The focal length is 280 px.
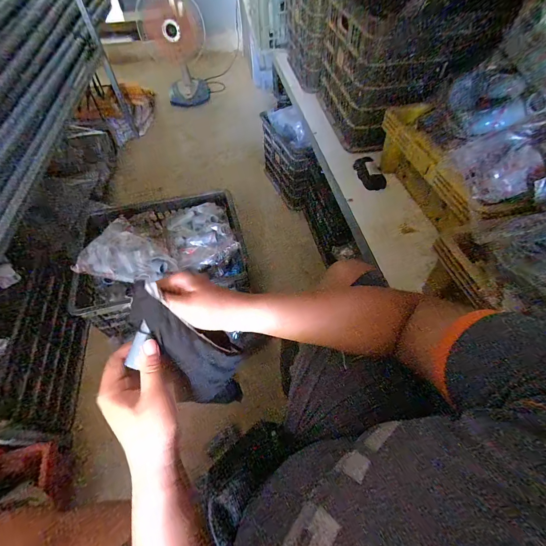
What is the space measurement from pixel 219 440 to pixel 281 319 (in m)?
0.26

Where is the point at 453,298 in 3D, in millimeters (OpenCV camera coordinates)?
(263, 37, 408)

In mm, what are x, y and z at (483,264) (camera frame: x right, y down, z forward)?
(272, -11, 360)

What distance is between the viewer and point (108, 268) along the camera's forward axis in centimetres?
69.7

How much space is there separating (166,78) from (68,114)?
35.46 inches

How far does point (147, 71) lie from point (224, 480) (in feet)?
7.52

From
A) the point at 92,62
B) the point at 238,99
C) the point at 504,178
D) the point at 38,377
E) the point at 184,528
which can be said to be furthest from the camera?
the point at 238,99

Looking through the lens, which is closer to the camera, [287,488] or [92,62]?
[287,488]

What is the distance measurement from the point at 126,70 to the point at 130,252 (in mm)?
1740

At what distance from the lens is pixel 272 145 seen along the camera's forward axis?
1.23 m

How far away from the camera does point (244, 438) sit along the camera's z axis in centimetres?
48.4

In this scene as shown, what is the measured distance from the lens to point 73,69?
1.22 metres

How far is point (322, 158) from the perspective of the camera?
78.1cm

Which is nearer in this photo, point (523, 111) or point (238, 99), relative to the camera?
point (523, 111)

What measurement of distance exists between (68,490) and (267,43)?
64.71 inches

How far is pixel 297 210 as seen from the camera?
1186mm

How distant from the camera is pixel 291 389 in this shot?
494mm

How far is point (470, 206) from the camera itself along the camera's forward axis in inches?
17.51

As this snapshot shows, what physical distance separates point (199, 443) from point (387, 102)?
2.618 ft

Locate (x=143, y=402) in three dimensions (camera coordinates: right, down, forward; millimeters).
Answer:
(-139, 138, 299)

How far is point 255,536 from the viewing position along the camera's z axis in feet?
1.37

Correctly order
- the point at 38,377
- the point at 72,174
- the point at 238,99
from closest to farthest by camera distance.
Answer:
1. the point at 38,377
2. the point at 72,174
3. the point at 238,99
